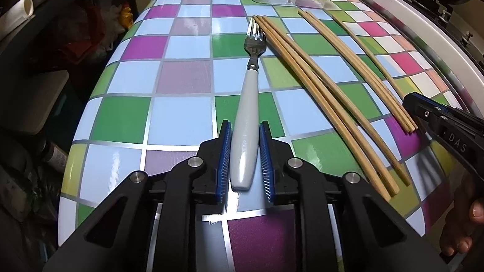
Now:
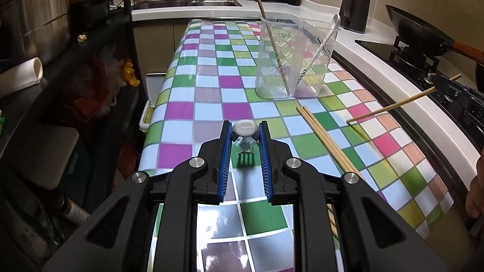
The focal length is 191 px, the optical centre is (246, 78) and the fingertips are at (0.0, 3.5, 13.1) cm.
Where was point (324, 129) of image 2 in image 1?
[332, 33]
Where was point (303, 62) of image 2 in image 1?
out of view
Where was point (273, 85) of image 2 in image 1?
out of view
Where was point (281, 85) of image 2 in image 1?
out of view
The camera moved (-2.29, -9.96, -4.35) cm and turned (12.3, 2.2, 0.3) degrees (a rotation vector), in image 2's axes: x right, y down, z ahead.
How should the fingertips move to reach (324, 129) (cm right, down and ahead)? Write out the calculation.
In image 1: (332, 33)
Lens distortion: too large to triangulate
Depth ≈ 30.0 cm
Right of the camera ≈ 13.4 cm
Down from the camera ≈ 8.8 cm
Offset = (right, down, depth) − fingertips = (13.4, 8.8, 30.0) − (0.0, 3.5, 13.1) = (13.4, 5.3, 16.9) cm
If I closed now, would that point be between the fingertips? no
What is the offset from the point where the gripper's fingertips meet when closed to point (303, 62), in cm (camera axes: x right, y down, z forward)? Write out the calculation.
In image 1: out of view, so can't triangulate
Depth ≈ 34.7 cm
Right of the camera ≈ 10.9 cm
Down from the camera ≈ -3.1 cm
Offset = (right, down, depth) − fingertips = (10.9, -3.1, 34.7) − (0.0, 3.5, 13.1) = (10.9, -6.6, 21.6) cm
If I closed now, would that point be between the fingertips? no
